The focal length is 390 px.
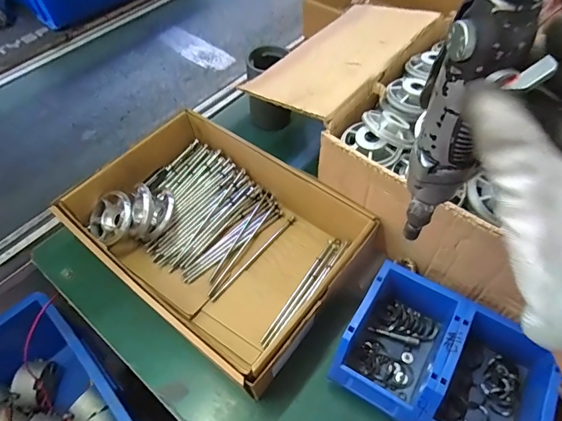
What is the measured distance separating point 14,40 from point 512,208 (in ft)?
3.859

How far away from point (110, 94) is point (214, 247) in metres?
0.486

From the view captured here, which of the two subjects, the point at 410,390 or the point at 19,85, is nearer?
the point at 410,390

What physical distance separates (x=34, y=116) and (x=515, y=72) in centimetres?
89.3

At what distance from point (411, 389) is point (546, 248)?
358 mm

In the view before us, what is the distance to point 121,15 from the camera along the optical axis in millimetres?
1054

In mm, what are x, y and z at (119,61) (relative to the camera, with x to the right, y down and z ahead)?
(-382, -352, 934)

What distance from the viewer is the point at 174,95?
84.8 cm

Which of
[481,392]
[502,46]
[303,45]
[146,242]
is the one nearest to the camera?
[502,46]

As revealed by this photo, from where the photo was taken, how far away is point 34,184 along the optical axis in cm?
71.0

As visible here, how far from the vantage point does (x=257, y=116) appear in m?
0.755

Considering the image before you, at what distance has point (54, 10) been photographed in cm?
98.5

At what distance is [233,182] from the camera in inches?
25.03

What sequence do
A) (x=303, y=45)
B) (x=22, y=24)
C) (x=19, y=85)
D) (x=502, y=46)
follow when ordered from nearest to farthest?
(x=502, y=46) < (x=303, y=45) < (x=19, y=85) < (x=22, y=24)

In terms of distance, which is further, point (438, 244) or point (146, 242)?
point (146, 242)

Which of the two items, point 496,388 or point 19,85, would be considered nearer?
point 496,388

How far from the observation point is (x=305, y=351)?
505mm

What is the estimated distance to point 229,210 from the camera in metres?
0.615

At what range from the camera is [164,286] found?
550 mm

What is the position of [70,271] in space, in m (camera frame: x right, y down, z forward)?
(-0.316, 0.092, 0.593)

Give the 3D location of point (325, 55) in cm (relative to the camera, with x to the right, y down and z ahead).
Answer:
(7.0, -24.1, 61.5)

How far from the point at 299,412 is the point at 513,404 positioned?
24.7 cm

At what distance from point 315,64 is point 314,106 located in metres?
0.115
